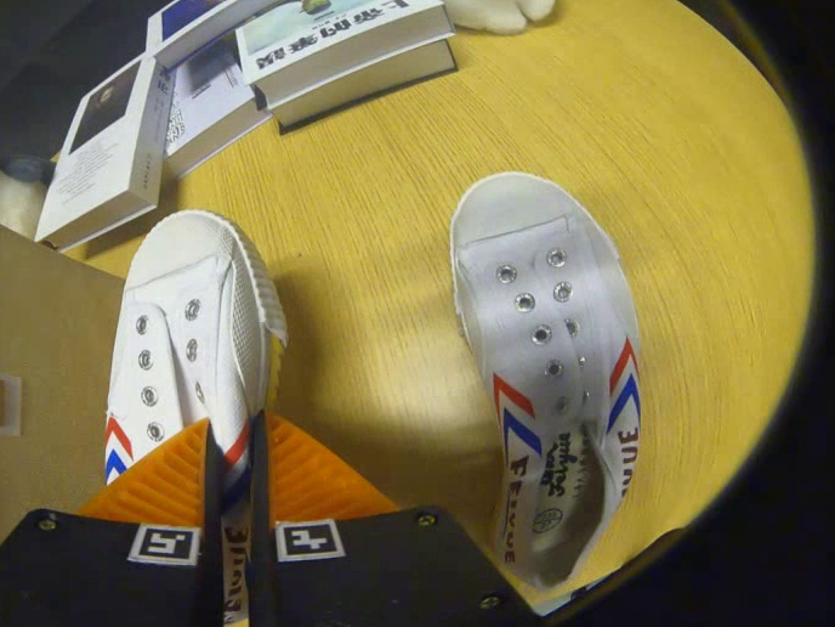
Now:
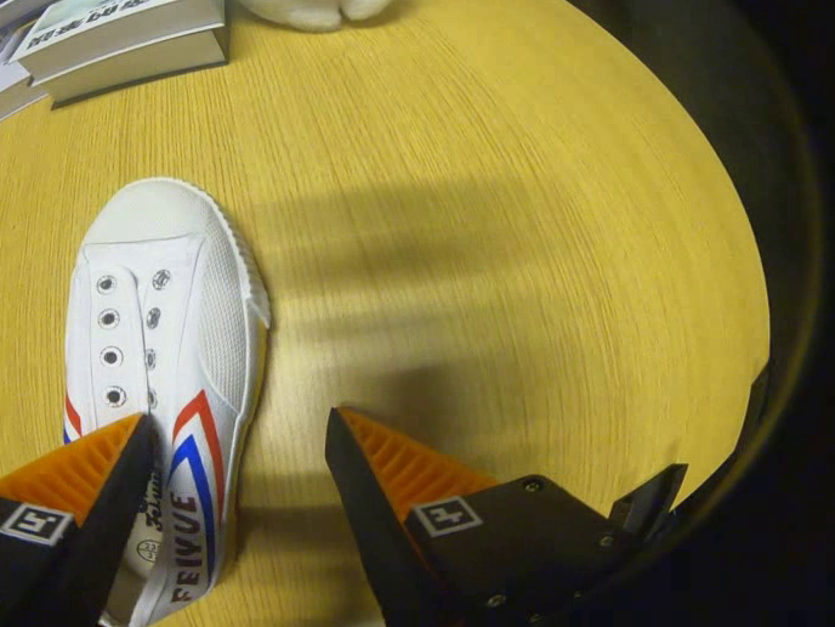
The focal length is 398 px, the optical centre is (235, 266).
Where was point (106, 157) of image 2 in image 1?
[390, 168]
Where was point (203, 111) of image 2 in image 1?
[468, 114]
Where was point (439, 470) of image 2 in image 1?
on the gripper
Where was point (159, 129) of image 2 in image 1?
[435, 135]
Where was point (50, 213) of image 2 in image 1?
[349, 231]
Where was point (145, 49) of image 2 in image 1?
[384, 61]
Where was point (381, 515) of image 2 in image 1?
on the gripper
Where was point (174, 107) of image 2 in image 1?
[436, 114]
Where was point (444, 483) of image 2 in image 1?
on the gripper
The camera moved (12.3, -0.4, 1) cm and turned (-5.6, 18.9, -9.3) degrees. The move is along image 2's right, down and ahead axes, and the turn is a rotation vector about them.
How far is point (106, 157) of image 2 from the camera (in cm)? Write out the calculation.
Match in image 1: (390, 168)
Lens distortion: too large to triangulate
Depth by eye: about 25.6 cm
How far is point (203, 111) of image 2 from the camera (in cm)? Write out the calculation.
Match in image 1: (468, 114)
Lens distortion: too large to triangulate
Depth by eye: about 24.6 cm
